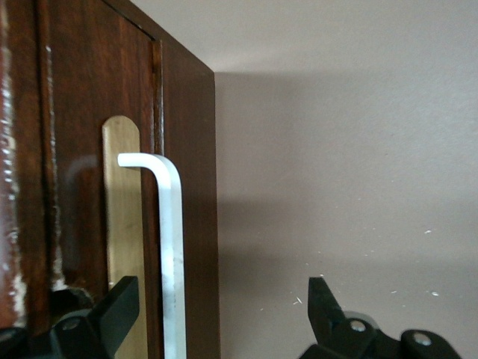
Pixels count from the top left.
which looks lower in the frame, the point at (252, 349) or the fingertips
The point at (252, 349).
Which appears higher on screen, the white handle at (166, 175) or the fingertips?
The white handle at (166, 175).
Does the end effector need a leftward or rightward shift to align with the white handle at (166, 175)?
Left.
